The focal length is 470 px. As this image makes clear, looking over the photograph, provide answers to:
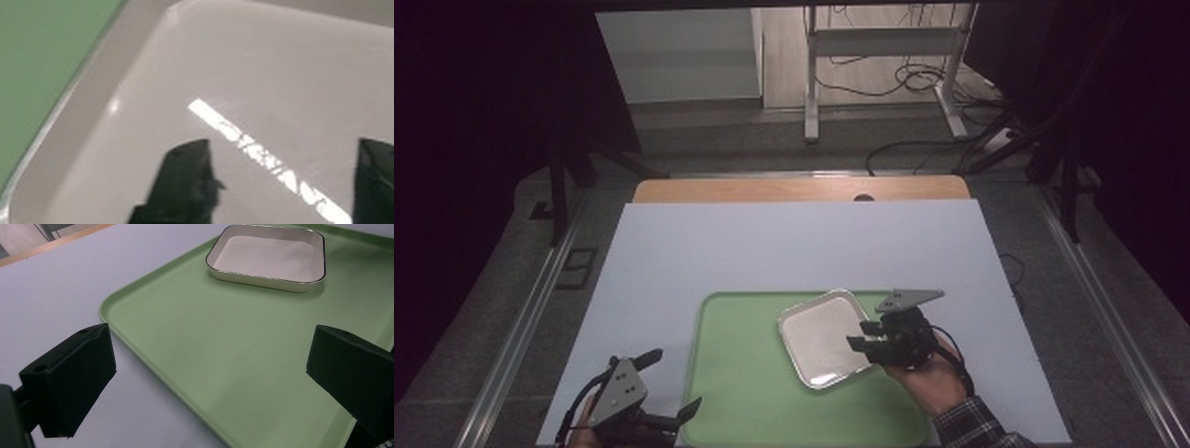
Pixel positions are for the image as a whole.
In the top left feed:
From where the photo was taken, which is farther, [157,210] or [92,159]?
[92,159]

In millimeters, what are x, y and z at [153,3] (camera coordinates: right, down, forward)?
(-19, -49, 222)

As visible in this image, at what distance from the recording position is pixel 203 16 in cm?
21.9

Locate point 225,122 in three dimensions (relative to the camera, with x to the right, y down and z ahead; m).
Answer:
(0.012, 0.005, 0.187)

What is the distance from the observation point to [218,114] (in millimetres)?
190

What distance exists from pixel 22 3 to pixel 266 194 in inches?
6.59

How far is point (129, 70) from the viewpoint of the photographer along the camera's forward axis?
0.701 ft

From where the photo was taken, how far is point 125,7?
0.215 meters

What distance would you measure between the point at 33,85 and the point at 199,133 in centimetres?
8.5

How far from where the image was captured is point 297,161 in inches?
6.72

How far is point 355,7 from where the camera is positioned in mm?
199

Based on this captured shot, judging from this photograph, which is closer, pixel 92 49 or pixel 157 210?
pixel 157 210

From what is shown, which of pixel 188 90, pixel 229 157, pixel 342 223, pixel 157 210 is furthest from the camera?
pixel 188 90

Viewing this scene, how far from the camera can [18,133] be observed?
21.2 cm

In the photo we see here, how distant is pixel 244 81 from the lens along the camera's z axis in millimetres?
195

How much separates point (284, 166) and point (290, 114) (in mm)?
22
